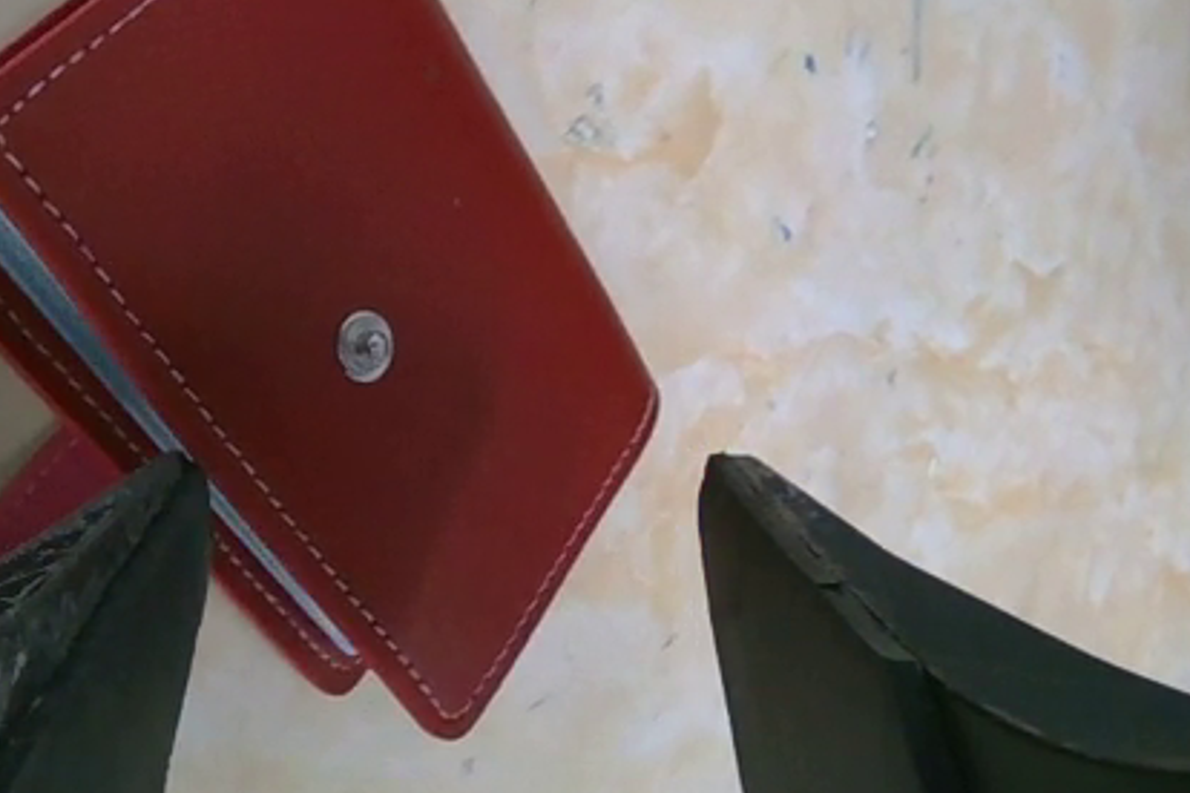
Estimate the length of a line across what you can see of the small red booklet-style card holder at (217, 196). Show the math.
Real size: about 8.2 cm
Edges: (9, 492), (543, 188)
Size in the image = sqrt((543 - 9)^2 + (492 - 188)^2) = 614 px
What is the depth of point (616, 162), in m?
0.22
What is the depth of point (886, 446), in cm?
28.4
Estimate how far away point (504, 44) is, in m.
0.20
